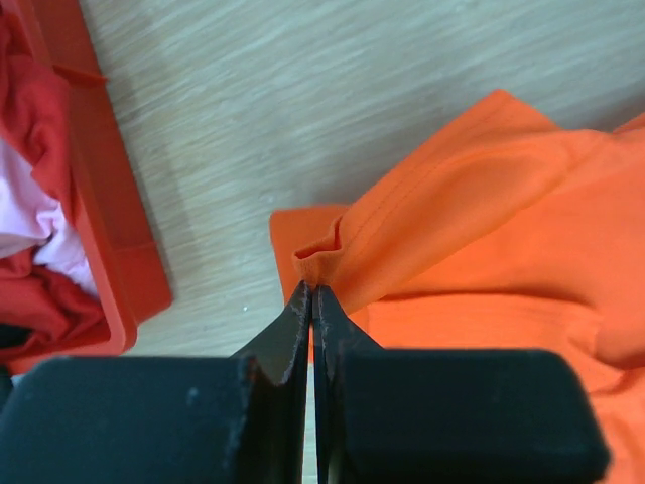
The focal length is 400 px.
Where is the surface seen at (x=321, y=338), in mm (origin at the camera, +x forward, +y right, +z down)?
(94, 0, 22)

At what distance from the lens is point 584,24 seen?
0.757 ft

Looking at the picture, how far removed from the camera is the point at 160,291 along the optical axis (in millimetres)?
344

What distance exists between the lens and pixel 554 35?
236 millimetres

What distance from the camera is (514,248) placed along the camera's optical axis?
0.849 ft

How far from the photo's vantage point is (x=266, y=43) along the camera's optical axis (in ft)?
0.96

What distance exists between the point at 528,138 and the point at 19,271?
383 millimetres

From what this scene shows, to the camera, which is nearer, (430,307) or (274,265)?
(430,307)

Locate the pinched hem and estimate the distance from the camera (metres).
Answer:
(320, 260), 0.167 metres

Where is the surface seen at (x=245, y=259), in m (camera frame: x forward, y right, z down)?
(0.330, -0.065, 0.013)

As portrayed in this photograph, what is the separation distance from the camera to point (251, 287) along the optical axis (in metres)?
0.33

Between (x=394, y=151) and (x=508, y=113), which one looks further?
(x=394, y=151)

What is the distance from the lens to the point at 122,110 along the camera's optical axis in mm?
344

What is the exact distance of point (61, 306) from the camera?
0.34 meters

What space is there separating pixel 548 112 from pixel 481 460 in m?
0.27

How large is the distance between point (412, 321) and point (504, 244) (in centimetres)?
8.2

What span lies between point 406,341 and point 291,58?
0.22 metres

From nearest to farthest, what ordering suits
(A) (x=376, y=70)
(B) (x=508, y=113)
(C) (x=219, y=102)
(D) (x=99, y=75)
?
(B) (x=508, y=113) → (A) (x=376, y=70) → (C) (x=219, y=102) → (D) (x=99, y=75)
